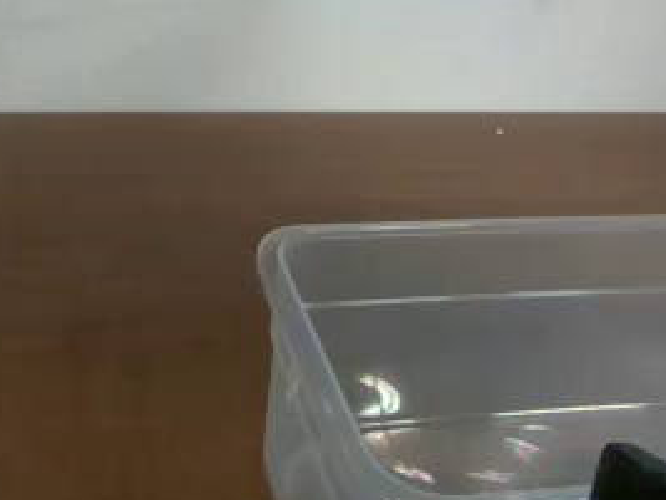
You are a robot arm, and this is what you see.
Between pixel (570, 376) and pixel (247, 60), the nearer to the camera turns out to be pixel (570, 376).
Pixel (391, 200) appears at a camera distance of 0.55 m.
The distance from pixel (458, 324) to pixel (247, 60) is 0.35 m.
The range from the camera to pixel (659, 354) is 0.38 m.
